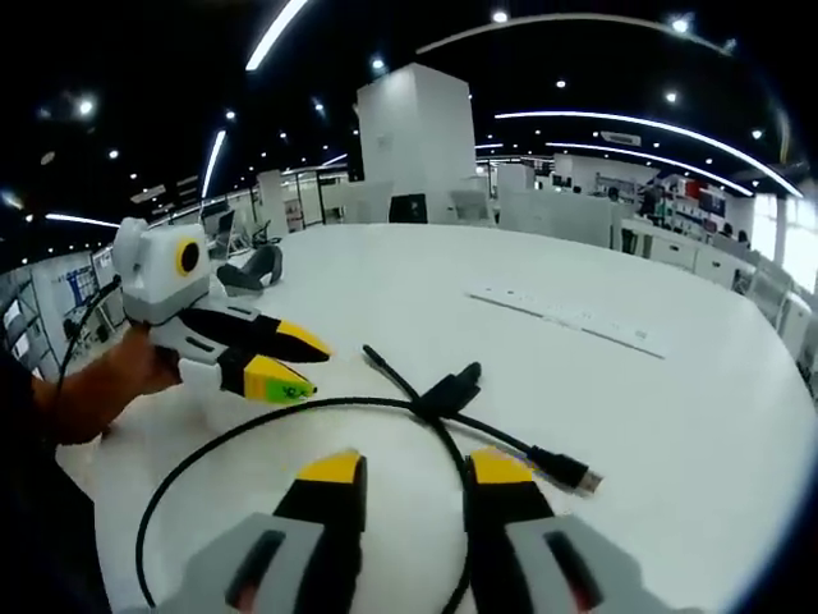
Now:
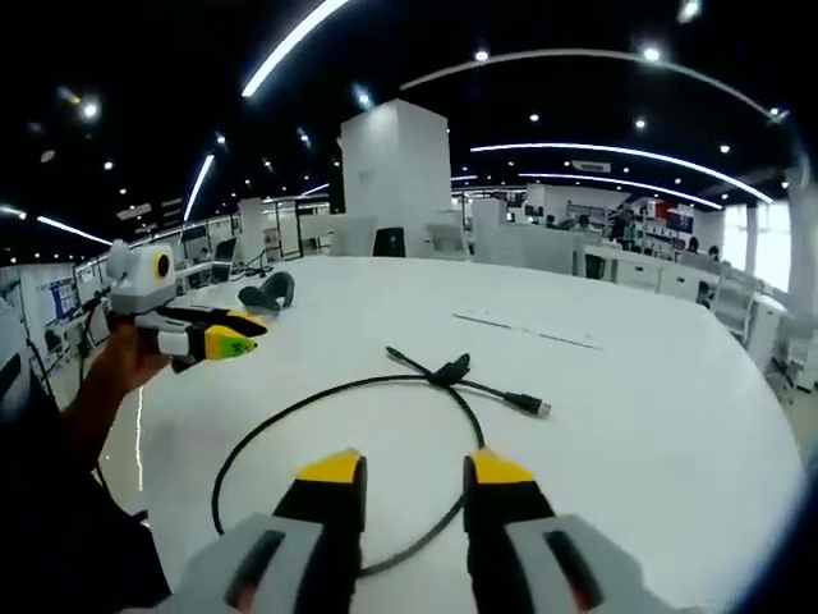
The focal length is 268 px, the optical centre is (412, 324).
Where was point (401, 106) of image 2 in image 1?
[419, 71]
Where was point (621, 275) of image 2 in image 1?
[655, 253]
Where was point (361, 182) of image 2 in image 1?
[380, 149]
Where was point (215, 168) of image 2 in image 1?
[228, 143]
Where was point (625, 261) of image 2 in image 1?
[660, 238]
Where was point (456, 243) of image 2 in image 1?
[481, 211]
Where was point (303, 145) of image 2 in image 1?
[318, 114]
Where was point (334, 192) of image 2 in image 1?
[352, 160]
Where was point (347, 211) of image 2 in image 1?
[365, 179]
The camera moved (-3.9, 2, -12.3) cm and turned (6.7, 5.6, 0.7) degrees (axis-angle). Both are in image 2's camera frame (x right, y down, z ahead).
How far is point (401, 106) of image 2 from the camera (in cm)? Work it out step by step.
Match in image 1: (419, 71)
Lens distortion: too large to triangulate
Depth by eye ~ 229.8 cm
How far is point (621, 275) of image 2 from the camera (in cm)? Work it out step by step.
Match in image 1: (655, 253)
Lens distortion: too large to triangulate
Depth by eye ~ 165.8 cm
